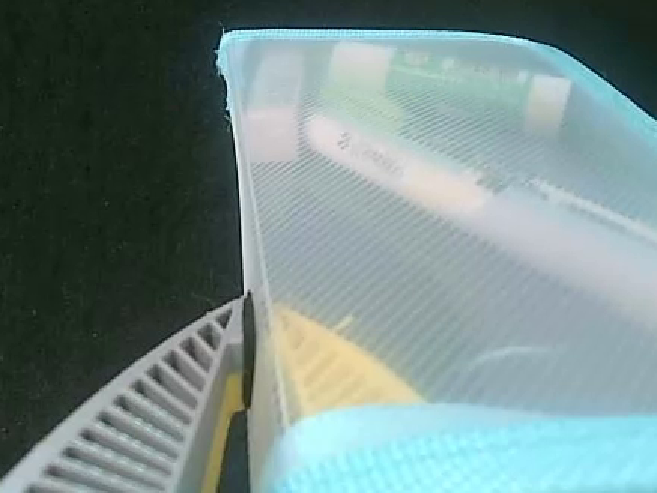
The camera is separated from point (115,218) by thirty-one centimetres.
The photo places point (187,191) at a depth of thirty-one centimetres.
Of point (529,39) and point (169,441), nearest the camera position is point (169,441).
